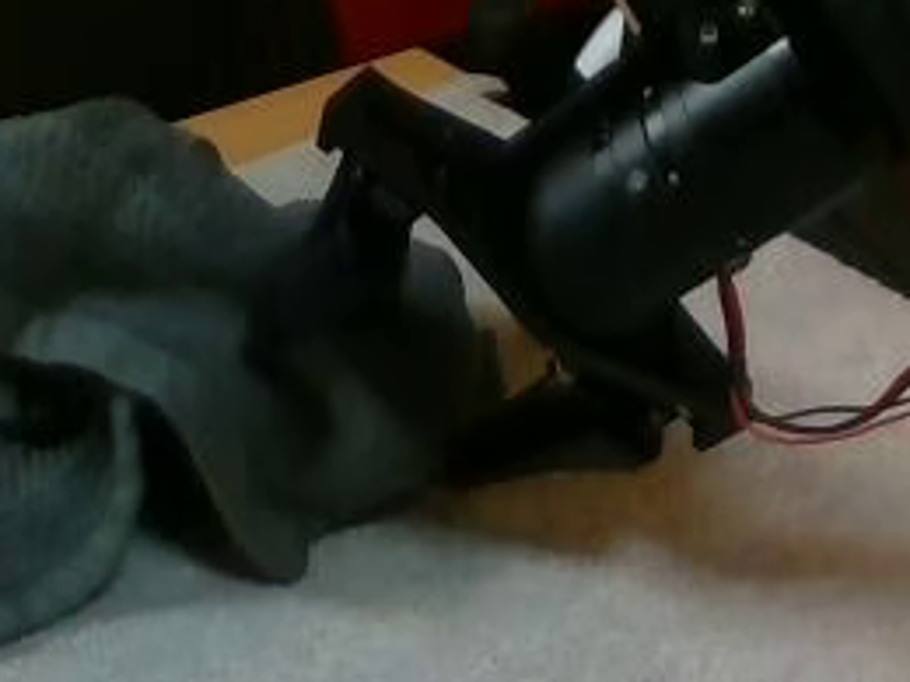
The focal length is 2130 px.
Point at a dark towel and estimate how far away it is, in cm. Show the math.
Pixel: (75, 271)
Edge pixels: (5, 122), (125, 546)
Size in pixels = sqrt((125 - 5)^2 + (546 - 122)^2) = 441 px
Actual size ≈ 13.8 cm
Distance from the camera = focal length * actual size / size in pixels = 2130 * 13.8 / 441 = 66.7 cm
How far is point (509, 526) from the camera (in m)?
0.715
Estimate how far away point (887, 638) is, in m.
0.670
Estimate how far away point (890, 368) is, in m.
0.797
